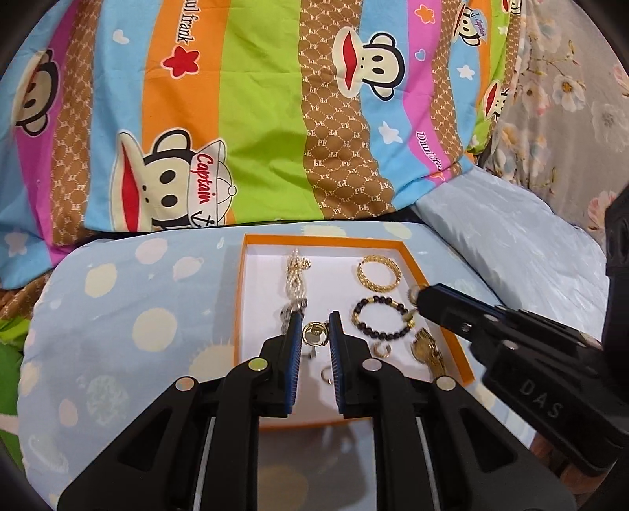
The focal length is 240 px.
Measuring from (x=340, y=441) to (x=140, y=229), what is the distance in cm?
37.5

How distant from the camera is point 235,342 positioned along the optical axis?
17.6 centimetres

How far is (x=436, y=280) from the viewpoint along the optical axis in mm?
309

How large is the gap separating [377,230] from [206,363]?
308 millimetres

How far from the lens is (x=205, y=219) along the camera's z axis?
1.088ft

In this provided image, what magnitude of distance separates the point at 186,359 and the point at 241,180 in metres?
0.289

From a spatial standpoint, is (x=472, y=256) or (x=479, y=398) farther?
(x=472, y=256)

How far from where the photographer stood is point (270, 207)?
38.5 centimetres

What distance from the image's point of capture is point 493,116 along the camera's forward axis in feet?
2.096

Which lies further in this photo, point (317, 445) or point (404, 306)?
point (404, 306)

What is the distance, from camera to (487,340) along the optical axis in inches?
2.78

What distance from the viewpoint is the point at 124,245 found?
0.254 m

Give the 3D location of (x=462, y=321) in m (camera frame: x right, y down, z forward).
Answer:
(0.072, 0.032, 0.099)

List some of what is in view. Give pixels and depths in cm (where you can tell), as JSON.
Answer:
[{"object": "striped monkey-print quilt", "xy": [256, 118], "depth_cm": 33.8}, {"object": "orange tray", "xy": [334, 275], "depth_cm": 28.3}, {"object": "gold bangle", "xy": [378, 274]}, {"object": "pearl chain", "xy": [297, 275]}, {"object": "pale blue pillow", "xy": [511, 243], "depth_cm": 37.1}, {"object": "gold hoop earring", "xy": [315, 334]}]

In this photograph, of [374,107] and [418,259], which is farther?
[374,107]

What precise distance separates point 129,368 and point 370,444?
0.706 ft

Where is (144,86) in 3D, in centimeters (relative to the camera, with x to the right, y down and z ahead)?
(-26.0, -25.9, 23.0)

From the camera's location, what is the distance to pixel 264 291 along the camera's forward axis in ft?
0.819
